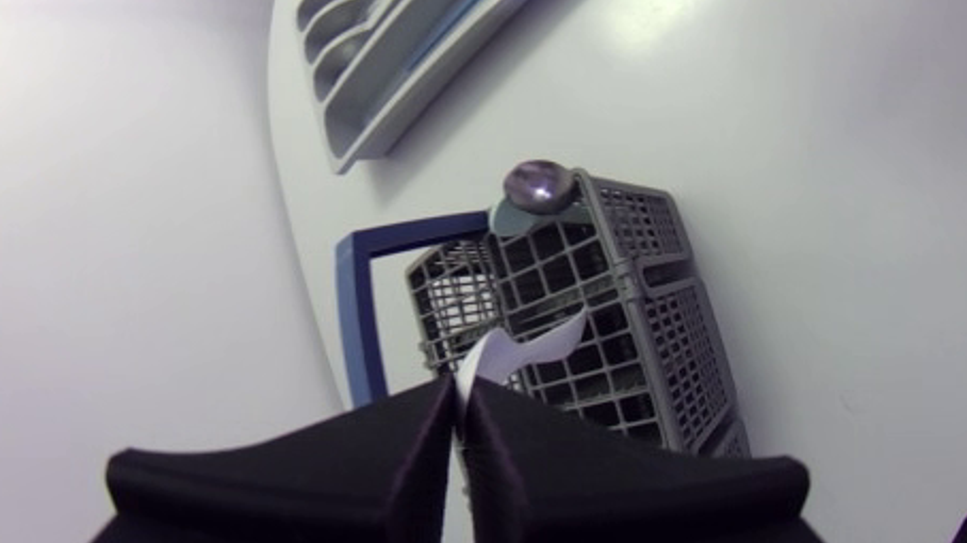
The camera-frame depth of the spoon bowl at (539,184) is 21.8 centimeters.
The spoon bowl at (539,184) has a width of 3.4 centimeters.
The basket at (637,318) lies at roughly 20.1 centimeters from the camera.
